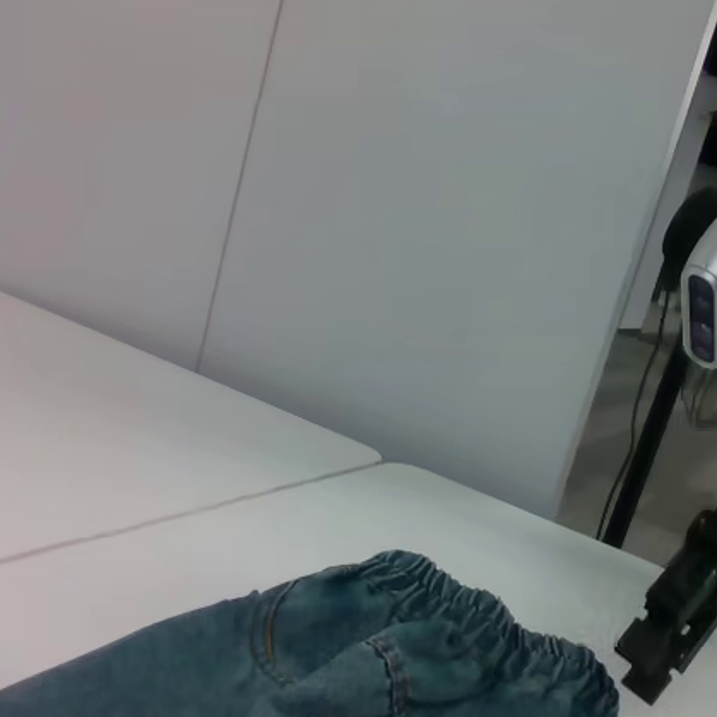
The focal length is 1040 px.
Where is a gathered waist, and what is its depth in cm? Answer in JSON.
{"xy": [485, 647], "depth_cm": 47.9}
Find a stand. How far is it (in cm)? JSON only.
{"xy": [651, 438], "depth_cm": 172.5}
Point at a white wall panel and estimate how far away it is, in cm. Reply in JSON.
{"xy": [435, 214], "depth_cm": 92.4}
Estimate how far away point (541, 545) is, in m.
0.78
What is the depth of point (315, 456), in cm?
84.2
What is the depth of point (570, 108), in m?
0.87
